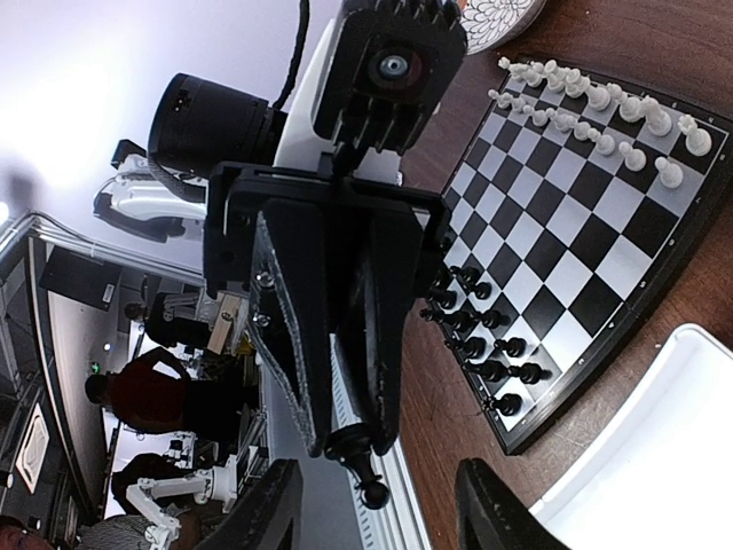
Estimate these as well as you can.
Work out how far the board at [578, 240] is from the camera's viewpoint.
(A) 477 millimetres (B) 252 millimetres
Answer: (B)
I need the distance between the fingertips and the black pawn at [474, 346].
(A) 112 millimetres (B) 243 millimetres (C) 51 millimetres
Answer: (B)
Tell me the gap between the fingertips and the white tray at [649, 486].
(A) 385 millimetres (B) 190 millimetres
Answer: (B)
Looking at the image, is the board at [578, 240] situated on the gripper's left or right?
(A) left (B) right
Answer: (B)
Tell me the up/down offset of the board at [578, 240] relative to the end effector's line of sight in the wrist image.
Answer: 7 millimetres up
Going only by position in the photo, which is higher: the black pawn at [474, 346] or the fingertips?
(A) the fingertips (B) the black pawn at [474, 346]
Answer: (B)
